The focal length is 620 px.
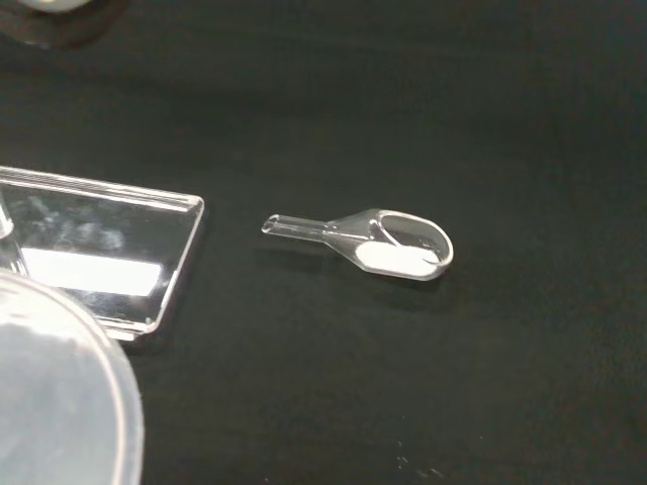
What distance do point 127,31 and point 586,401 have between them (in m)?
0.412

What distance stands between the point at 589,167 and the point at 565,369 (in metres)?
0.174

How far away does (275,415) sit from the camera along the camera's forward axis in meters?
0.283

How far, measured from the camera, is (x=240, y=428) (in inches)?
10.89

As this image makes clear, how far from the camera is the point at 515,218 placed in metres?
0.388

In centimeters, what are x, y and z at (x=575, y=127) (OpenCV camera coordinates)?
(18.4, -8.6, 46.1)

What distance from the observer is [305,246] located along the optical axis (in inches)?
13.93

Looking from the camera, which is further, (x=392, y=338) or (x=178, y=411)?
(x=392, y=338)

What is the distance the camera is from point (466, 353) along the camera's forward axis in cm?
31.6

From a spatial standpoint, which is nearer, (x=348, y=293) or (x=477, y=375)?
(x=477, y=375)

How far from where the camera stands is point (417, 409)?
0.292 meters

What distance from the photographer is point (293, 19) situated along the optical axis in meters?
0.523

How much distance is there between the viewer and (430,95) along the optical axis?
47.0 cm

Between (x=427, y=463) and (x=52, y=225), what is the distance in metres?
0.233

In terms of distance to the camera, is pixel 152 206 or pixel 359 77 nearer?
pixel 152 206

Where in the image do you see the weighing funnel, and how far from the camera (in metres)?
[375,243], 0.337 metres

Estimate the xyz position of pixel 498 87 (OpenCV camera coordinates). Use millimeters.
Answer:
(135, -123, 487)

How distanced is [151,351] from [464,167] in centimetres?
23.7
